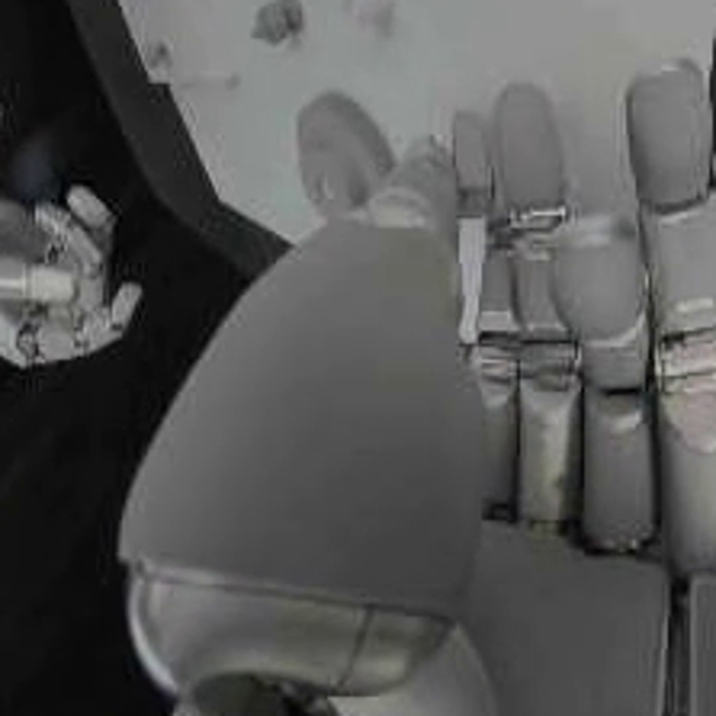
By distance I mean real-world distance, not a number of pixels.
The spot at (59, 454) lies at a distance from the spot at (390, 36) of about 144.3 cm.
The spot at (547, 43) lies at a distance from the spot at (595, 85) of about 1.6 cm.
The spot at (181, 46) lies at a distance from the spot at (280, 110) of about 8.7 cm.
Looking at the spot at (181, 46) and the spot at (547, 43), what sits nearer the lens is the spot at (547, 43).
The distance from the camera to the spot at (595, 85) is 9.3 cm.
The depth of the spot at (280, 110) is 21.5 cm.
